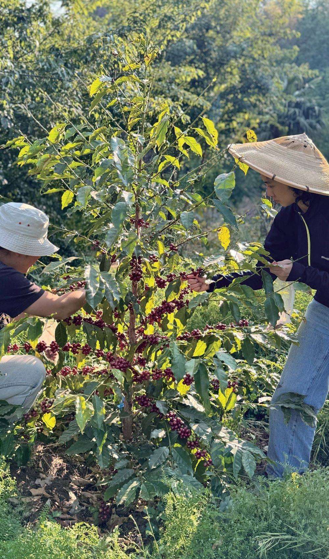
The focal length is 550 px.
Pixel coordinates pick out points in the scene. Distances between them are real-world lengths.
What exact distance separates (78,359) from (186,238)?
2.73 feet

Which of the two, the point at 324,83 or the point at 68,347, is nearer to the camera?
the point at 68,347

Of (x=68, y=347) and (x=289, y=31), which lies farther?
(x=289, y=31)

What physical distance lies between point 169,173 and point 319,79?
1278 cm

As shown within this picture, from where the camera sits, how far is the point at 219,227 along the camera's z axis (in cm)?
238

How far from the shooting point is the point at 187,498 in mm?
2133

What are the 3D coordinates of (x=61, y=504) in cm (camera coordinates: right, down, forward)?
(-49, 107, 260)

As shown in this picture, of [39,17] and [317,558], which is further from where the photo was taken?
[39,17]

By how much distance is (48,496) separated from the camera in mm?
2617

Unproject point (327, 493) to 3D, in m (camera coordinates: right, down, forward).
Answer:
(0.62, 0.82, 2.10)

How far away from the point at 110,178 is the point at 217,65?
1004 centimetres

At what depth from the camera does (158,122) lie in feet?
7.44

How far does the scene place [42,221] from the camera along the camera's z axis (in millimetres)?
2523

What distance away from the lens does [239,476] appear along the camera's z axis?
2.71 meters

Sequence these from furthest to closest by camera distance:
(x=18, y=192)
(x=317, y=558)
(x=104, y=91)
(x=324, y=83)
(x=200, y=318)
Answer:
(x=324, y=83), (x=18, y=192), (x=200, y=318), (x=104, y=91), (x=317, y=558)

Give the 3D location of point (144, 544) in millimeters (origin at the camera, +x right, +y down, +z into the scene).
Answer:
(-86, 1164, 2408)

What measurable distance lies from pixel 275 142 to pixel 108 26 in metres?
8.65

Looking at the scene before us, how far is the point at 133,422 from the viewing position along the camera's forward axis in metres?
3.01

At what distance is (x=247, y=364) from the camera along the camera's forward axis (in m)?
2.92

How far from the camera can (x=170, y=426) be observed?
2.54 metres

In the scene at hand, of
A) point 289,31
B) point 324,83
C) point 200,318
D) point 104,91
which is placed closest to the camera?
point 104,91

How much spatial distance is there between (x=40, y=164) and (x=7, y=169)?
16.0ft

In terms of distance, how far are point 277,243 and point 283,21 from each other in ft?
41.2
